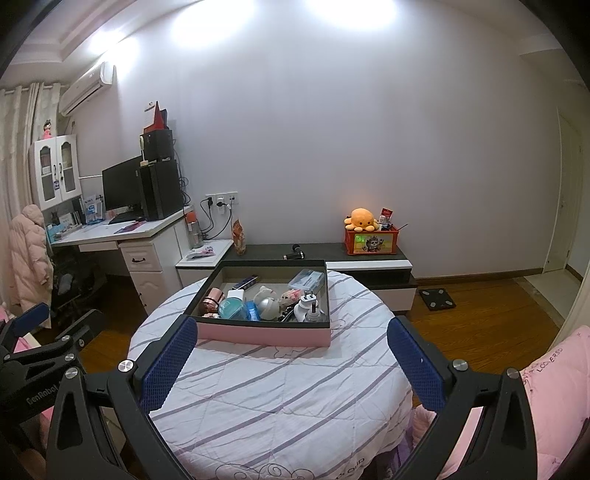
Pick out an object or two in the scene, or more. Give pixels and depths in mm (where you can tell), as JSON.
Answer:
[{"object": "white plug", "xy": [306, 300], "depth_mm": 420}, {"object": "teal round case", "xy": [232, 307], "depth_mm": 438}, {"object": "striped white cover", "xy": [280, 399], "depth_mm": 288}, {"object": "clear plastic pack", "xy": [306, 278]}, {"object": "scale", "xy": [437, 297], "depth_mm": 1494}]

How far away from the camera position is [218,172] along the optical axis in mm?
1459

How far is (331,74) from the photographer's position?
3.732 feet

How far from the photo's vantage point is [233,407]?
0.272 metres

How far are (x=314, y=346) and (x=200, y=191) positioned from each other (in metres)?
1.467

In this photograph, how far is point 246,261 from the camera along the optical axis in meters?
0.595

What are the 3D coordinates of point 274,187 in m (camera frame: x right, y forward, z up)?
(-0.110, 1.481, 0.441)

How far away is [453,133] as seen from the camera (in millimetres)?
1181

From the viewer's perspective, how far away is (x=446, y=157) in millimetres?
1268

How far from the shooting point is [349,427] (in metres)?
0.233

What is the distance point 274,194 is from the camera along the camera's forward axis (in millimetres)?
1500

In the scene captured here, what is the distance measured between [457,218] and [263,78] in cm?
176.7

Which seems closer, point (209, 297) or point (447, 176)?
point (209, 297)

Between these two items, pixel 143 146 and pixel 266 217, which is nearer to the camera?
pixel 143 146

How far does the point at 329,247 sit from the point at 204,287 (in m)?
1.131

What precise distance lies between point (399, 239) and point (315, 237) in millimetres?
637

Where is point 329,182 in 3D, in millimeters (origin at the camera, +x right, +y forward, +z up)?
(257, 1439, 466)

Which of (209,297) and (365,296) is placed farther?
(365,296)
